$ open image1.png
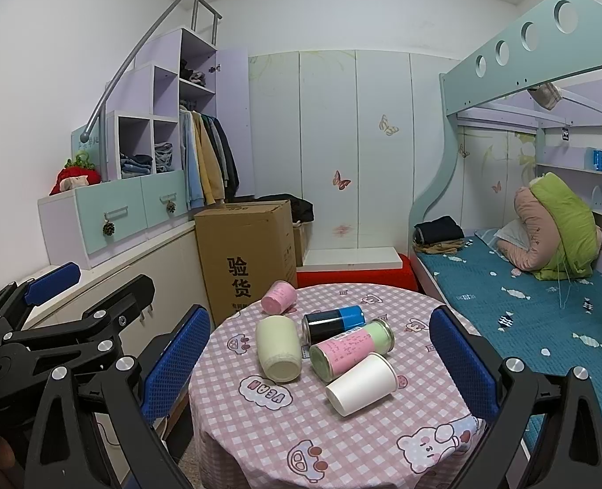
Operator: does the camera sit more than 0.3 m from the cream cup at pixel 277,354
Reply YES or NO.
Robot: YES
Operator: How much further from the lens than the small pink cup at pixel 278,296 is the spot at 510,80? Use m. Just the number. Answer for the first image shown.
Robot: 0.105
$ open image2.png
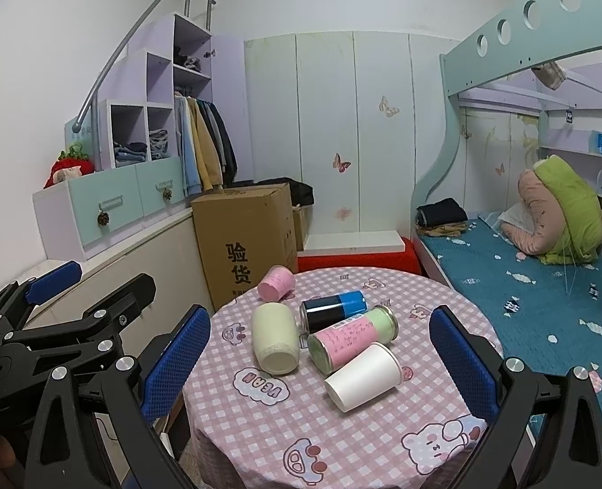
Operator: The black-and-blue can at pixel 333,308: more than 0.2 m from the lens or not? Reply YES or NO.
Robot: YES
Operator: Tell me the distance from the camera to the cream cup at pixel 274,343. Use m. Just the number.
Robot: 0.368
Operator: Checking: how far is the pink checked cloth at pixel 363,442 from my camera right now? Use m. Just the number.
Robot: 0.257
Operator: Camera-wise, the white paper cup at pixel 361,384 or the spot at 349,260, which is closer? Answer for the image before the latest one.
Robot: white paper cup at pixel 361,384
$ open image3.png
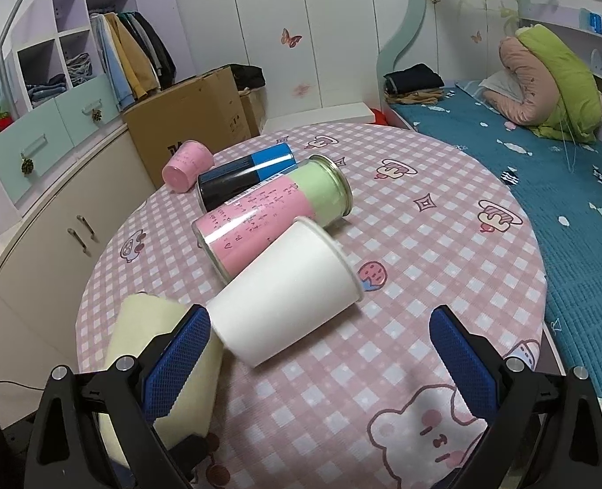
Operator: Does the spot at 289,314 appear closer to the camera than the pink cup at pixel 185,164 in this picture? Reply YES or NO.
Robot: YES
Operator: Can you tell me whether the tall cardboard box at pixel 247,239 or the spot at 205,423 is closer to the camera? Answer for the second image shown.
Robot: spot at 205,423
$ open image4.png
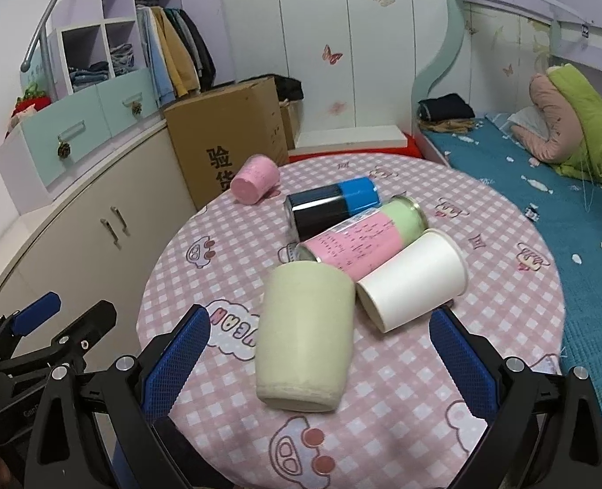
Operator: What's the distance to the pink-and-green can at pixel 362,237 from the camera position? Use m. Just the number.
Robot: 0.244
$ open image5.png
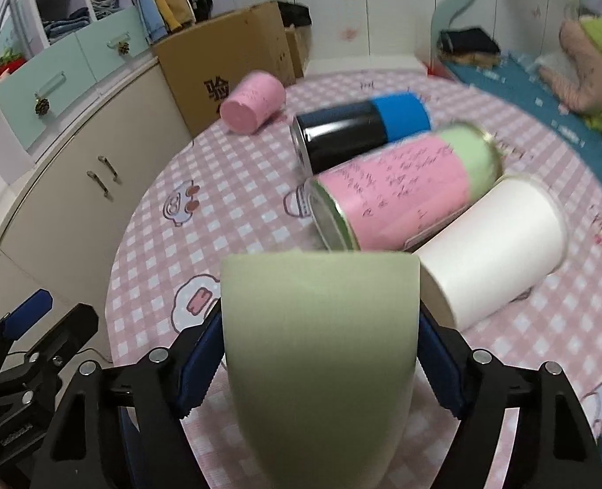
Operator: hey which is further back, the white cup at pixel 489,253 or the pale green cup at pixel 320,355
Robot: white cup
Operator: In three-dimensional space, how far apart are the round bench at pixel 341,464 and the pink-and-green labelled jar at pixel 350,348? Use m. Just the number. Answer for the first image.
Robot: 0.184
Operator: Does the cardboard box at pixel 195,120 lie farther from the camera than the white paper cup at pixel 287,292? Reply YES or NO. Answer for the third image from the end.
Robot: YES
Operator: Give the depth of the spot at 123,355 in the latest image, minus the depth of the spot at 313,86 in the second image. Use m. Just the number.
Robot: -1.407
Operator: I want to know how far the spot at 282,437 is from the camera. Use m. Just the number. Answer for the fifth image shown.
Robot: 0.085
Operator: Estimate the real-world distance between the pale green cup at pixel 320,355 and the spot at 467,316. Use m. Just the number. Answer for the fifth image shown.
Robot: 0.078
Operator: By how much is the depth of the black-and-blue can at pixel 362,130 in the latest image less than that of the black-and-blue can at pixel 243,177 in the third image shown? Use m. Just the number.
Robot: 0.082
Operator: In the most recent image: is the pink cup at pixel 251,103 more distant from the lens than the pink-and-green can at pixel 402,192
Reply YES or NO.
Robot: YES
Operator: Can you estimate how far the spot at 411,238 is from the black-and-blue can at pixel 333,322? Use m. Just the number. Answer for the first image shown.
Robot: 1.521
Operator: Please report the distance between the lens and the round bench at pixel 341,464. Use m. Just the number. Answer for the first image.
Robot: 0.249
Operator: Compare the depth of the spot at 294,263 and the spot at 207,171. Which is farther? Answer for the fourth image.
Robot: spot at 207,171
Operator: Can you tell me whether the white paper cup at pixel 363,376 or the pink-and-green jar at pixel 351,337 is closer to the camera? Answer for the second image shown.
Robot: white paper cup
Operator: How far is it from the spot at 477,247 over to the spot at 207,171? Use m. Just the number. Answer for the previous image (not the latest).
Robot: 1.102
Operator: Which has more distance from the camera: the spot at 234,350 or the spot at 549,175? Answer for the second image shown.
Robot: spot at 549,175
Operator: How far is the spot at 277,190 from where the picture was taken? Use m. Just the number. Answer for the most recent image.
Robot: 0.246
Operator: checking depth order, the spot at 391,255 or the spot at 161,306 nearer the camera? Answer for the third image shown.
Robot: spot at 161,306
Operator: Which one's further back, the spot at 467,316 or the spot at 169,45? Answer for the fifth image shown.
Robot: spot at 169,45
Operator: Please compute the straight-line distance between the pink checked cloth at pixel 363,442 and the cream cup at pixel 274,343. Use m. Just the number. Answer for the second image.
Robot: 0.184
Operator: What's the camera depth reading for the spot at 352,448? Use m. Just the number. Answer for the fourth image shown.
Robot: 0.160
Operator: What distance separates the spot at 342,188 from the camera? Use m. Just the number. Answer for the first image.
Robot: 1.819
